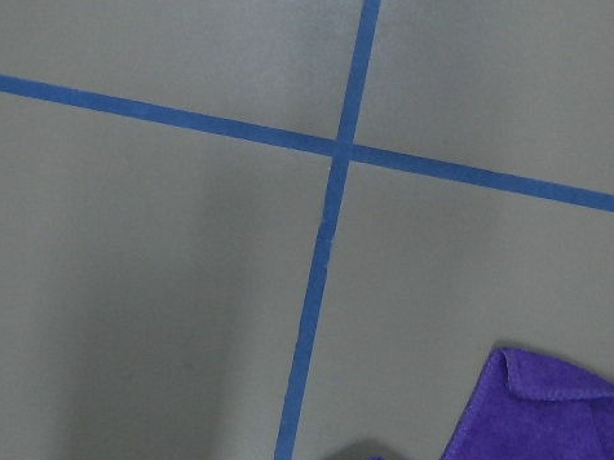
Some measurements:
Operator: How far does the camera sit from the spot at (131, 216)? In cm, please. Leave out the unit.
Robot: 34.5
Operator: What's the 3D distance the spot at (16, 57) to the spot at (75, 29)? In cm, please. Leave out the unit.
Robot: 3.9
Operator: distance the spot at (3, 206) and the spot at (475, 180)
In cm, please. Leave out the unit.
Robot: 27.7
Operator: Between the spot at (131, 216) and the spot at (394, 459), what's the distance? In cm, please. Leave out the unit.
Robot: 20.7
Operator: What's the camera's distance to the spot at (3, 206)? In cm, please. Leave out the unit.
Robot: 34.3
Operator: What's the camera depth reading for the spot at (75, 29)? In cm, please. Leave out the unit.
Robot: 35.4
